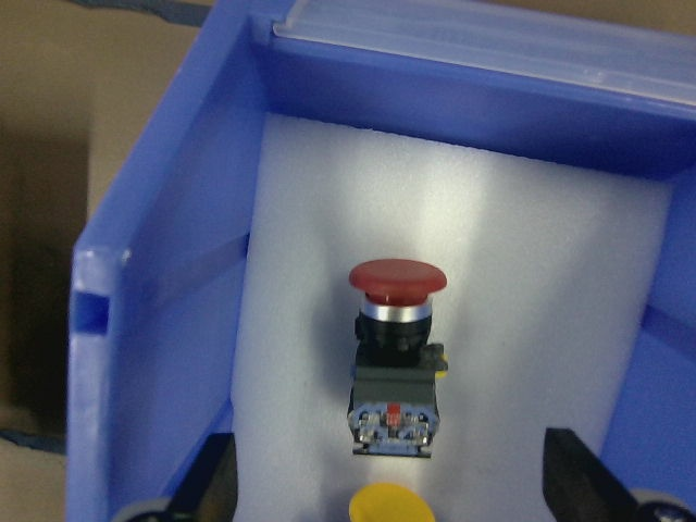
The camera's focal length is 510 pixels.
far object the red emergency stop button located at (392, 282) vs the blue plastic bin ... The red emergency stop button
